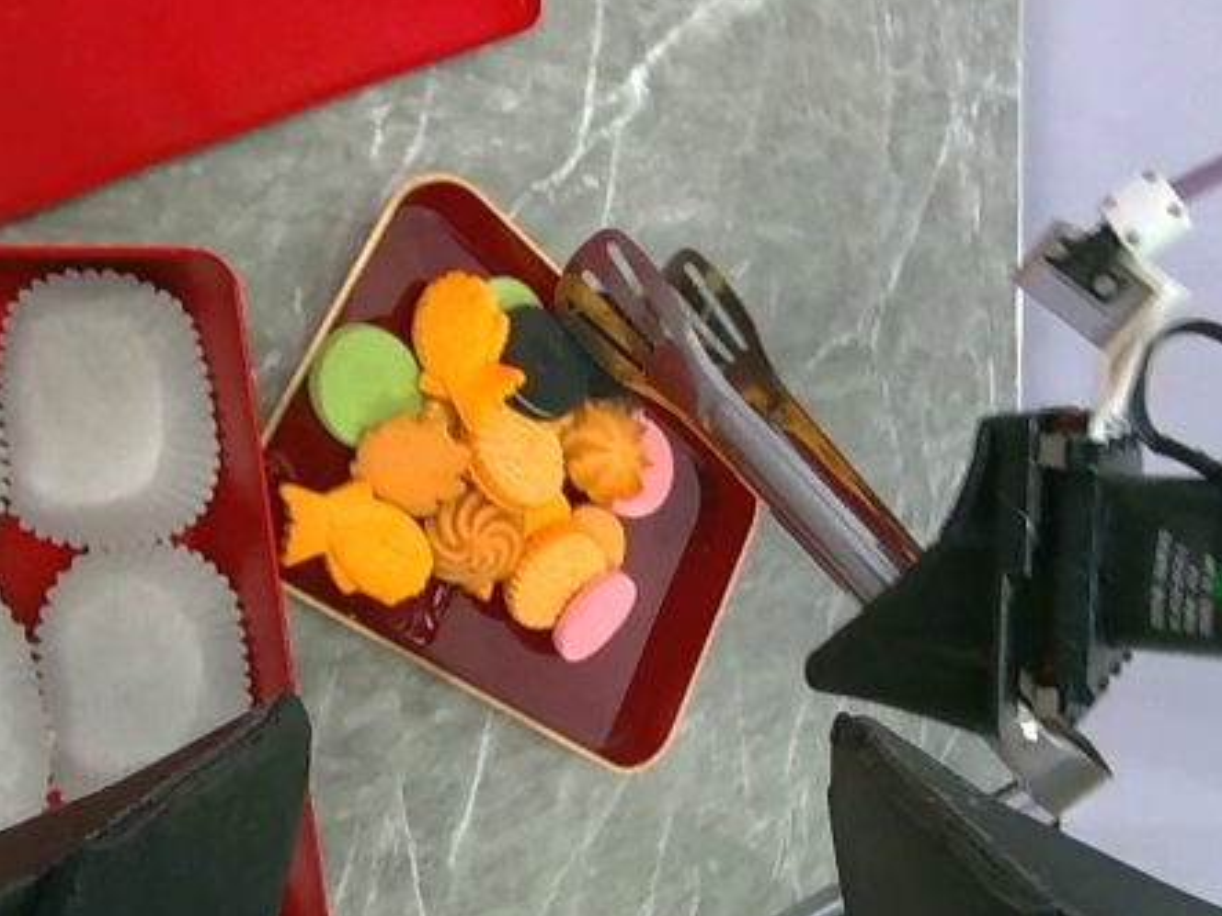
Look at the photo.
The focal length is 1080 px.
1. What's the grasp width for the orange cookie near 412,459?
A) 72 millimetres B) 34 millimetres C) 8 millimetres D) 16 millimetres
B)
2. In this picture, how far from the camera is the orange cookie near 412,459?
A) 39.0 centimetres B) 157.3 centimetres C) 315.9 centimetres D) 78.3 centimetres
A)
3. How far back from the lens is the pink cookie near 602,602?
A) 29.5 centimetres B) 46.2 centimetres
B)
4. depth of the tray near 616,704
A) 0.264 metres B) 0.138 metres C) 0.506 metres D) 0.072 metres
C)
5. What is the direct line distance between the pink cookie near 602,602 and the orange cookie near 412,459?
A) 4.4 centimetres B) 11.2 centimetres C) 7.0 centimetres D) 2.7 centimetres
B)
